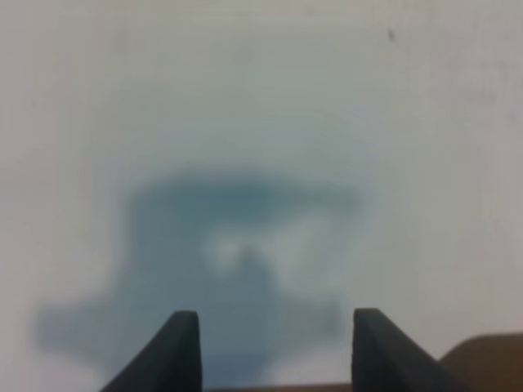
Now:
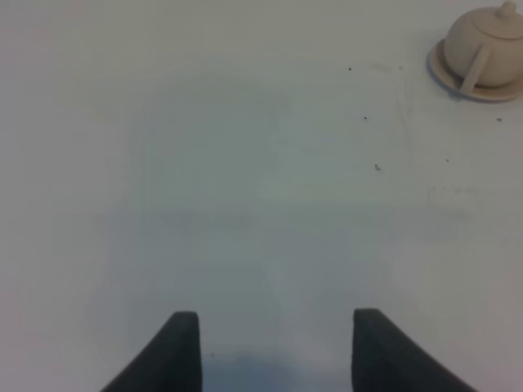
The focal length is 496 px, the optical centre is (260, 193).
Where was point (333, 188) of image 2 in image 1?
[340, 71]
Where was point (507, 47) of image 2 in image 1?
out of view
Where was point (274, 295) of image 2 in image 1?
[270, 202]
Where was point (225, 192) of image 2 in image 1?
[212, 78]
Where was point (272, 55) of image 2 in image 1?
out of view
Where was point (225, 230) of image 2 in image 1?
[214, 126]
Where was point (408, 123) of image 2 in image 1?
out of view
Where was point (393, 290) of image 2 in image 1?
[404, 195]
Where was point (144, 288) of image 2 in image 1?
[123, 196]
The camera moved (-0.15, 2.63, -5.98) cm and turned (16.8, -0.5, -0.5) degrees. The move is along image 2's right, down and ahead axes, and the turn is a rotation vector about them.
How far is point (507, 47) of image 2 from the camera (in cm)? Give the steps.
Match in image 1: out of view, so can't triangulate
Depth ≈ 46.6 cm
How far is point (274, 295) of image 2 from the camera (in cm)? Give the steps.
Match in image 1: (270, 202)
Lens distortion: small
Without the rotation = (270, 202) rotated by (-16.8, 0.5, 0.5) degrees = (274, 353)
Shift in y = 353 - 295 = 58 px
Pixels from centre = 353 - 193 = 160 px
Depth = (focal length × move down - pixels from centre × move ahead) / shift = (496 × 2.63 - 160 × (-5.98)) / 58 = (1304.48 - (-956.8)) / 58 = 2261.28 / 58 = 39.0 cm
